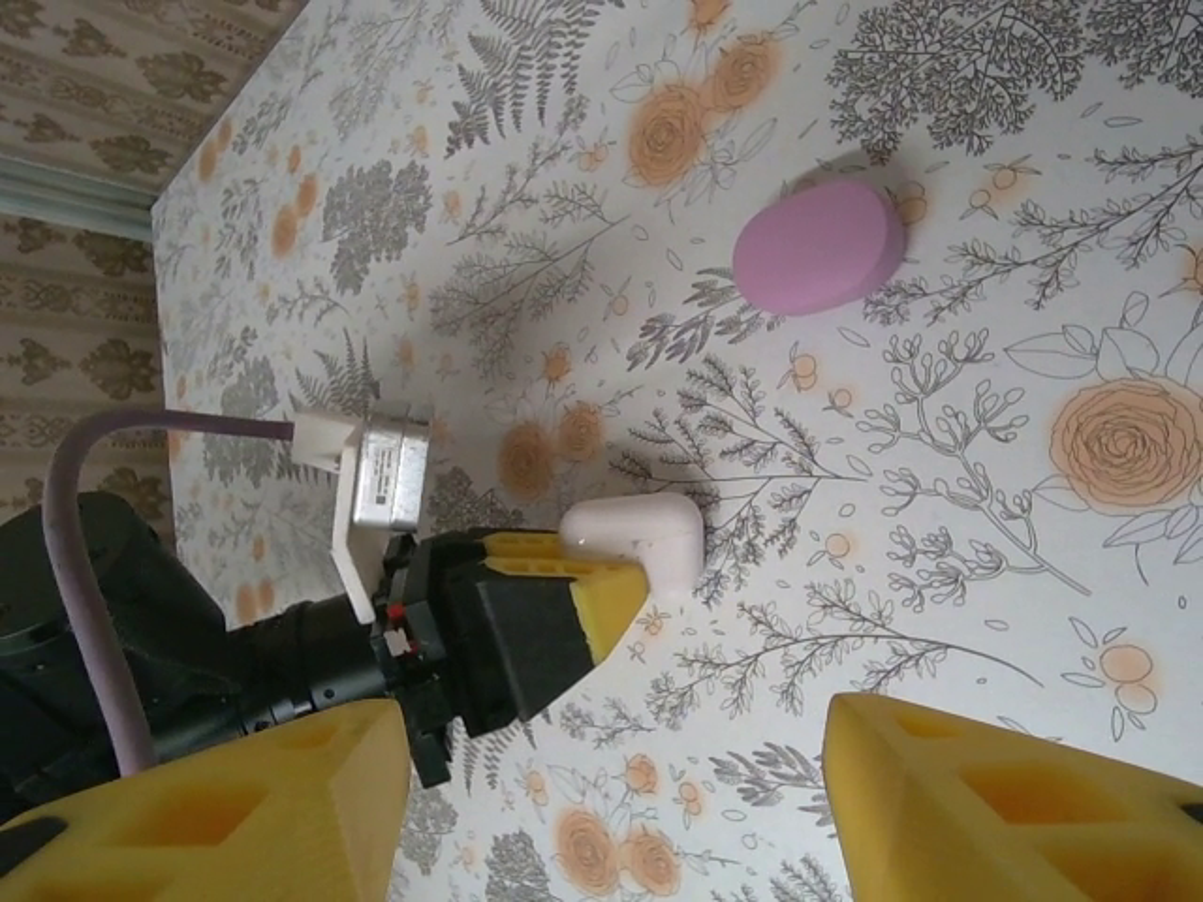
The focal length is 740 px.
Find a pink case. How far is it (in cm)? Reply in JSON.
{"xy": [824, 245], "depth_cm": 25.3}
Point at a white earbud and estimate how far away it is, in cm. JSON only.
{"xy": [658, 530], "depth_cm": 29.5}
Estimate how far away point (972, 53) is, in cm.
24.5
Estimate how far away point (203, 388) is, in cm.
67.0
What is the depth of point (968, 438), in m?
0.245
